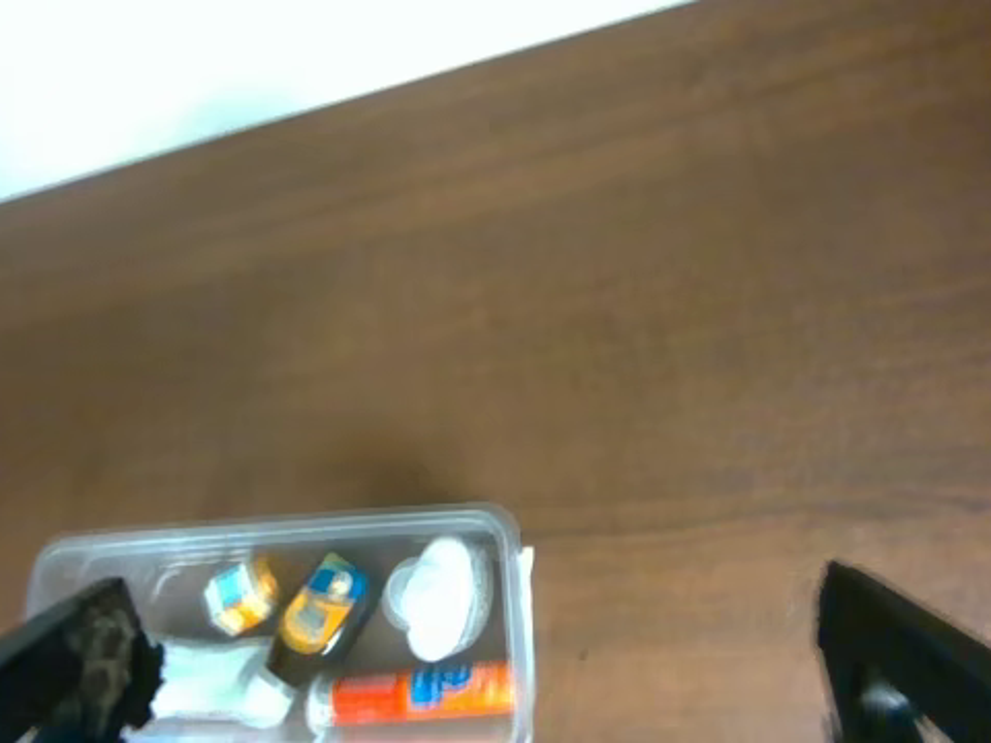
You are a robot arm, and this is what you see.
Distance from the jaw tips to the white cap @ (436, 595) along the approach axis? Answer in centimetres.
I'd say 19.6 centimetres.
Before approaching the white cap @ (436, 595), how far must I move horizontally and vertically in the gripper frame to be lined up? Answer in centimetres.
It's 0.8 centimetres to the left and 18.0 centimetres down in the gripper's frame.
